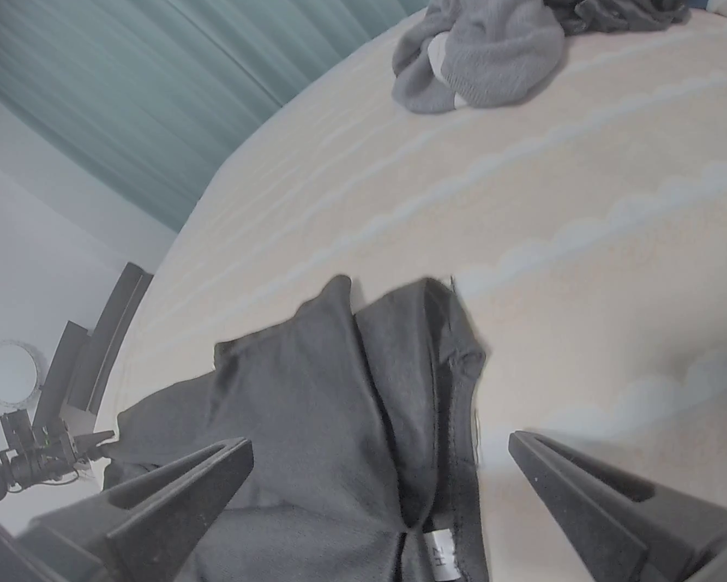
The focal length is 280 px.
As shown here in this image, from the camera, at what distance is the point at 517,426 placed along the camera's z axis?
0.092 meters

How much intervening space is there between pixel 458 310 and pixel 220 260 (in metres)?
0.409

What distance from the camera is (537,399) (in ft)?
0.301

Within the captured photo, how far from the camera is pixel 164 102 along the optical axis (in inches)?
52.00

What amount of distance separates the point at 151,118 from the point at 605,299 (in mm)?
2263

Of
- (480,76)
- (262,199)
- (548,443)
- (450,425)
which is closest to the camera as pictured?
(548,443)

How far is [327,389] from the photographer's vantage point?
0.144m

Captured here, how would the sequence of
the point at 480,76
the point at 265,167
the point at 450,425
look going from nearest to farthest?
the point at 450,425, the point at 480,76, the point at 265,167

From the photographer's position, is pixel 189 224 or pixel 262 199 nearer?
pixel 262 199

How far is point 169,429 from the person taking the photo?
0.258 meters

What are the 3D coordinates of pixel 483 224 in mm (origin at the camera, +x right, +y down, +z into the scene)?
(66, -37, 146)

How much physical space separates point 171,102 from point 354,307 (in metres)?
1.991

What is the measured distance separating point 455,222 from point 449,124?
4.64 inches

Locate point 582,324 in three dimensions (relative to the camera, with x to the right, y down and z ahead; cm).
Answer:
(8.6, 1.3, 9.3)

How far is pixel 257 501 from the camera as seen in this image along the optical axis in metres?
0.140

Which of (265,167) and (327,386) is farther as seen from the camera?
(265,167)

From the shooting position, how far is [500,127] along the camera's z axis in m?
0.175

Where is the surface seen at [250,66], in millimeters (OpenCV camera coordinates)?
(-584, -1146, 1169)

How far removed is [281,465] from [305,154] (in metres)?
0.422

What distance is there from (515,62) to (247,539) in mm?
363

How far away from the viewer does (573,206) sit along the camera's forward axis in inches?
4.57

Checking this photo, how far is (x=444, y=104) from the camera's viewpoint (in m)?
0.224

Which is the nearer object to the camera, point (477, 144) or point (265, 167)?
point (477, 144)
